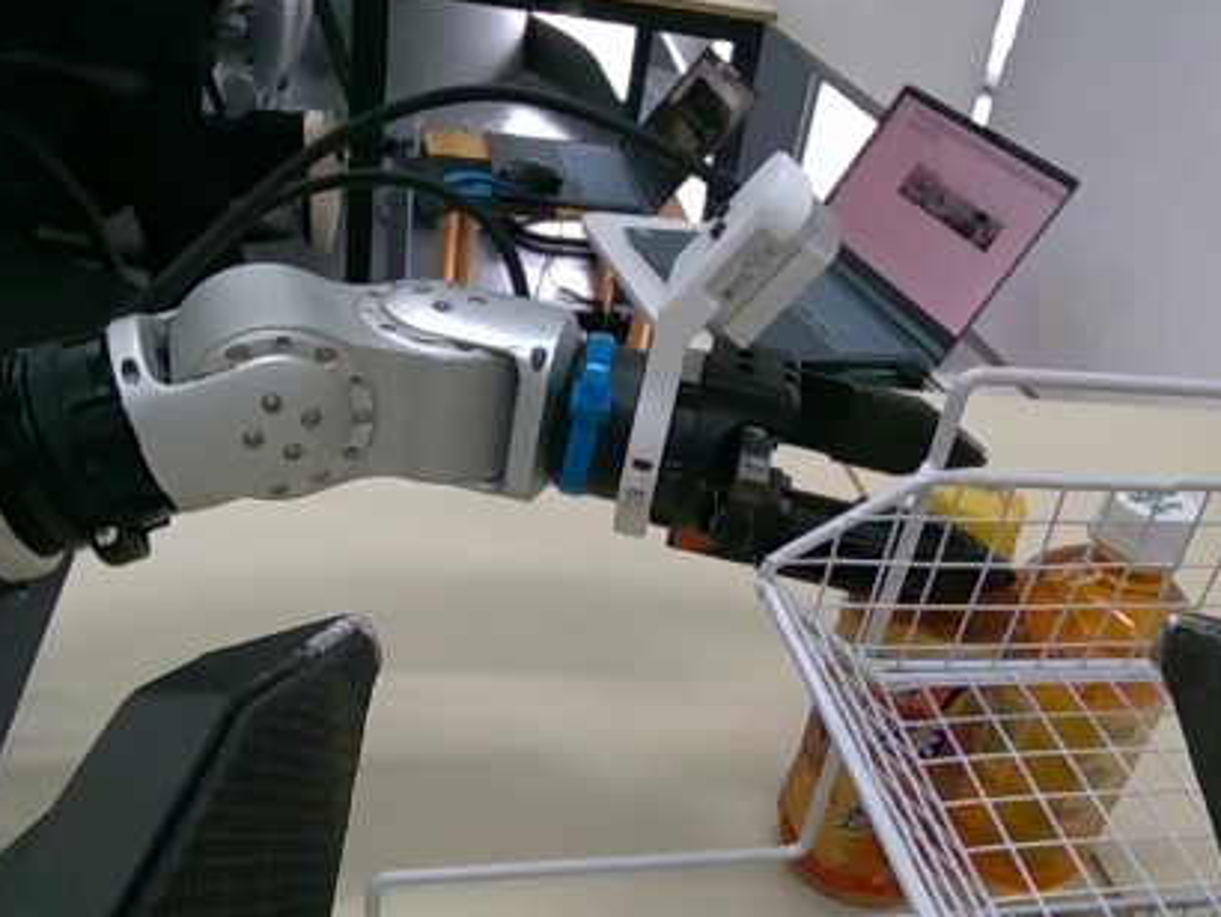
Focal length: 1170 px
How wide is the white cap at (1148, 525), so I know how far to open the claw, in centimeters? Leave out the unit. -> 3.2
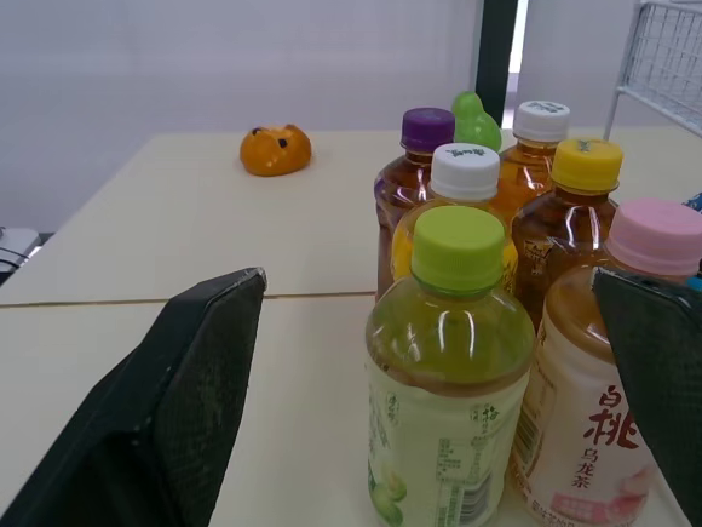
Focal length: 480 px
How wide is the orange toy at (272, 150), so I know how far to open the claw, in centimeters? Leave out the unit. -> 5.6
